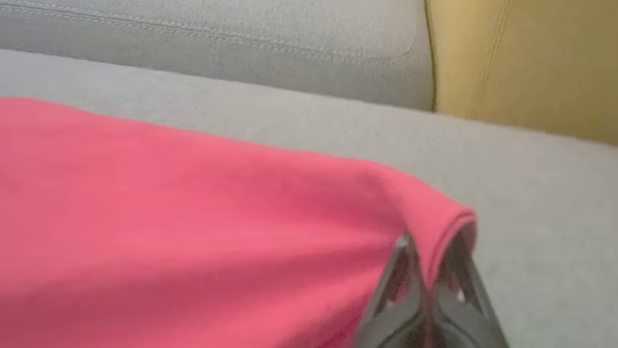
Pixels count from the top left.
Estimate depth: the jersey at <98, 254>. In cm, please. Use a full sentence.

The jersey at <98, 254> is at a depth of 18.8 cm.

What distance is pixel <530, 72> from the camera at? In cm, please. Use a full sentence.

From the lens, pixel <530, 72> is about 41.5 cm away.

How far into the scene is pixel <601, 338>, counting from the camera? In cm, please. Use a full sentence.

The distance between the lens and pixel <601, 338> is 18.9 cm.

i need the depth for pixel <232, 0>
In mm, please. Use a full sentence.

From the lens, pixel <232, 0> is about 528 mm away.

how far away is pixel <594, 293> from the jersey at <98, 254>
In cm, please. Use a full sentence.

distance from the jersey at <98, 254> to pixel <594, 293> is roughly 22.0 cm

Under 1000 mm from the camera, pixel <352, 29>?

yes

